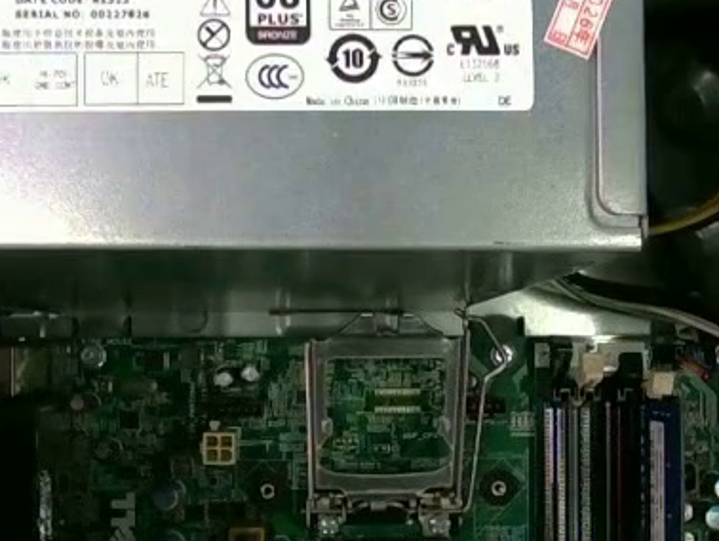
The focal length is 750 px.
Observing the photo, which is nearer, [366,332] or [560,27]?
[560,27]

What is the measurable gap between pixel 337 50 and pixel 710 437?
204 millimetres

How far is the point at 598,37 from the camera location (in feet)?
0.359

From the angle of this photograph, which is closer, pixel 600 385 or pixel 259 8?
pixel 259 8

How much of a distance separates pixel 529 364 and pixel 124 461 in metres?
0.136

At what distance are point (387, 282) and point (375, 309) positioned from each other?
82 mm

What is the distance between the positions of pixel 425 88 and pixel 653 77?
0.193m

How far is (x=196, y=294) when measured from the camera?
0.613 feet

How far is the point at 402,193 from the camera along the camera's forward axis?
4.16 inches

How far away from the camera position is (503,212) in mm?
106

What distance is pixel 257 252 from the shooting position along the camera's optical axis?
108 mm

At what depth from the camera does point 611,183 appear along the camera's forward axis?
0.352 feet

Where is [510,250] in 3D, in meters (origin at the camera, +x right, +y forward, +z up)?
(0.021, 0.107, 0.003)

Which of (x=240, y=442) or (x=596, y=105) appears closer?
(x=596, y=105)

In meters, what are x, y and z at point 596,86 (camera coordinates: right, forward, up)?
(0.033, 0.109, 0.026)

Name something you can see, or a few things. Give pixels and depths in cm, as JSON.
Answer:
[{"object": "silver power supply", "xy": [181, 69], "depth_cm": 10.6}]

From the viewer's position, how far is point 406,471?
0.239 meters

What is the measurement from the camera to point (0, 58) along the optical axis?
0.343 feet
